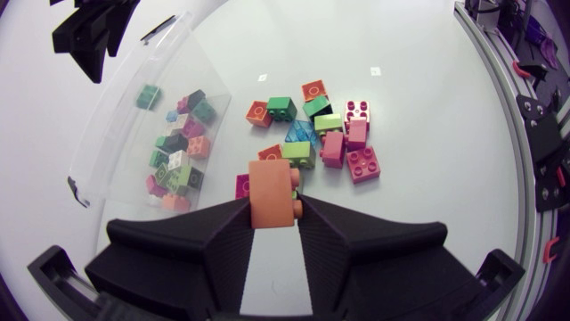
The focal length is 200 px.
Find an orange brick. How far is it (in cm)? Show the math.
Pixel: (271, 189)
Opposite edges: (273, 159), (276, 226)
Size in pixels = √((276 - 273)² + (226 - 159)²) = 67 px
Physical size ≈ 3.1 cm
Depth = focal length × physical size / size in pixels = 200 × 3.1 / 67 = 9.3 cm
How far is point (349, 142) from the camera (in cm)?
20.6
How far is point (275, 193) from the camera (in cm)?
8.7
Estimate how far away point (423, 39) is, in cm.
25.4
